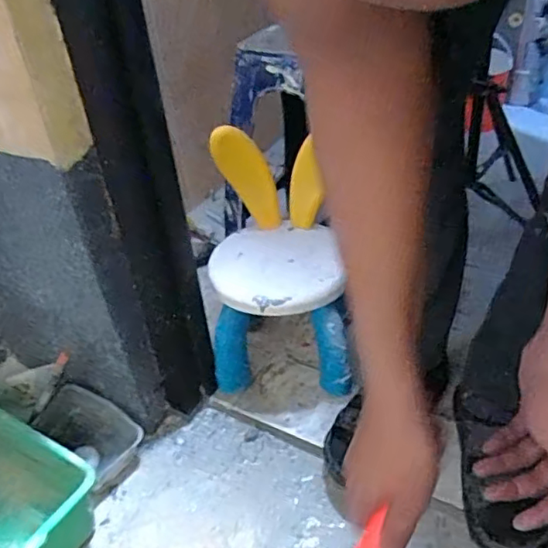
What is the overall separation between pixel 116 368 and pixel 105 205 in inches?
11.06

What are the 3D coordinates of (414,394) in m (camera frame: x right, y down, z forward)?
(0.104, 0.089, 0.433)

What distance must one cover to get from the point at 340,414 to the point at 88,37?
60.2 cm

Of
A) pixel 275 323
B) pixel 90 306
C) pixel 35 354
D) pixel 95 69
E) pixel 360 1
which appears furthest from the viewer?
pixel 275 323

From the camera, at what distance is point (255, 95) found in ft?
3.215

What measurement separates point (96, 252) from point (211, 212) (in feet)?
2.447

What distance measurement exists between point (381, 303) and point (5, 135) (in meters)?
0.515

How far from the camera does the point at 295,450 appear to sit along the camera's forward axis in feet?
2.990

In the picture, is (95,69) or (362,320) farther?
(95,69)

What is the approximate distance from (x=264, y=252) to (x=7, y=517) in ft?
1.784

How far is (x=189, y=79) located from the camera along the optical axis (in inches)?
54.41

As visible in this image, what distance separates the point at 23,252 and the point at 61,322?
120 millimetres

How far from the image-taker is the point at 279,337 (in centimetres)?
111.7

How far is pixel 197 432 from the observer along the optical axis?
0.948 meters

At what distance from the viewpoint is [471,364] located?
80.8cm

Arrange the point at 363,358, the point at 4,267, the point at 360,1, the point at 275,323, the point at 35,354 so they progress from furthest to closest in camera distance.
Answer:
the point at 275,323, the point at 35,354, the point at 4,267, the point at 363,358, the point at 360,1

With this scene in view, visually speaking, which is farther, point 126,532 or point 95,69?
point 126,532

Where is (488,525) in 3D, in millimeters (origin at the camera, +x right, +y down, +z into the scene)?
(269, 315, 734)

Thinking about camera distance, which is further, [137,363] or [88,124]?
[137,363]

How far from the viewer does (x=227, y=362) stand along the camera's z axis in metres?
0.943

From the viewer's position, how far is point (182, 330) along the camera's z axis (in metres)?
0.887

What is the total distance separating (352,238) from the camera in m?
0.445

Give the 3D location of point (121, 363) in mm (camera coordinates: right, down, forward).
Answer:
(-228, 134, 877)
